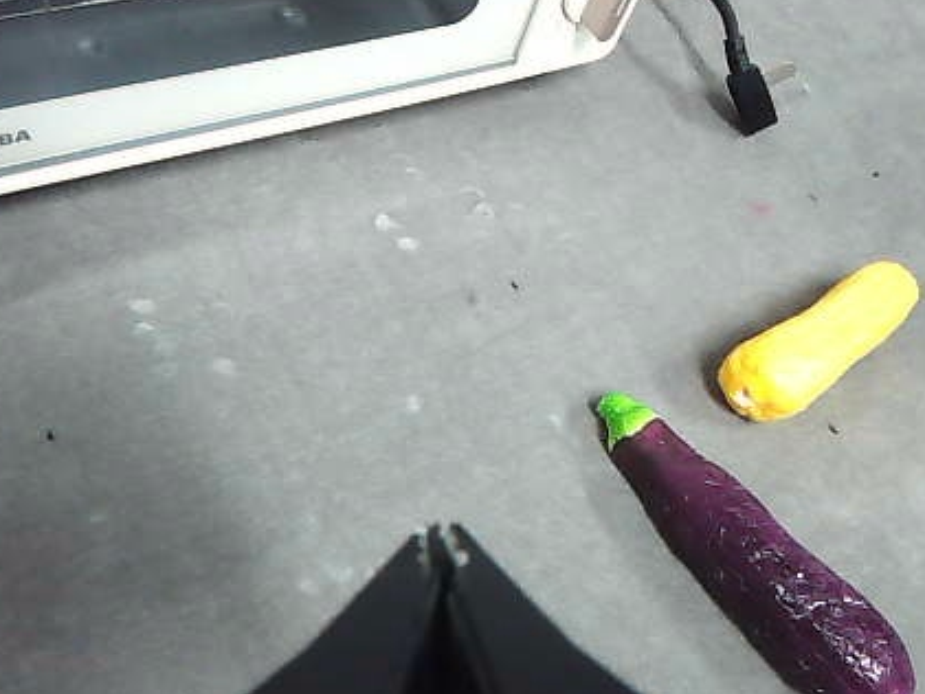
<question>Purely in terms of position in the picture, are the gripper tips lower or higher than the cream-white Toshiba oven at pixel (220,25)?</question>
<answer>lower</answer>
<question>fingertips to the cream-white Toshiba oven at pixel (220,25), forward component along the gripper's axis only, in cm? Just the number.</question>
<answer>31.5</answer>
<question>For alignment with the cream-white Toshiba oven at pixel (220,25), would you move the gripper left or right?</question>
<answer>left</answer>
